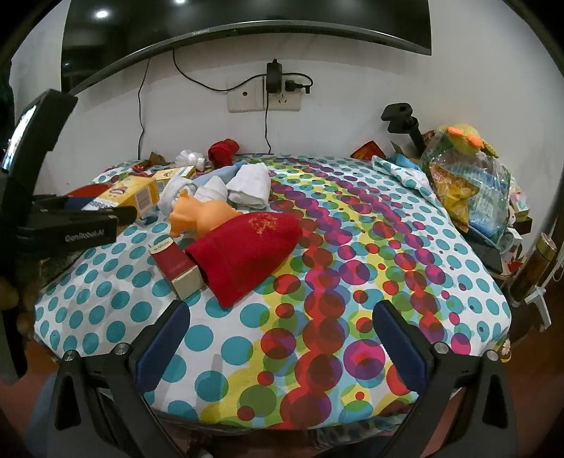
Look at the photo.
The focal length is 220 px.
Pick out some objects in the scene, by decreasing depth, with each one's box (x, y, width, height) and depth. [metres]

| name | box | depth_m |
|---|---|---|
| red cloth | [208, 139, 32, 30] | 0.422 |
| white wall socket | [227, 76, 77, 37] | 0.418 |
| black power adapter | [265, 59, 17, 35] | 0.359 |
| yellow box | [153, 166, 42, 28] | 0.350 |
| orange plastic toy | [169, 189, 72, 49] | 0.212 |
| yellow box | [83, 175, 76, 43] | 0.192 |
| red cloth | [185, 212, 116, 96] | 0.177 |
| dark red small box | [149, 237, 55, 63] | 0.170 |

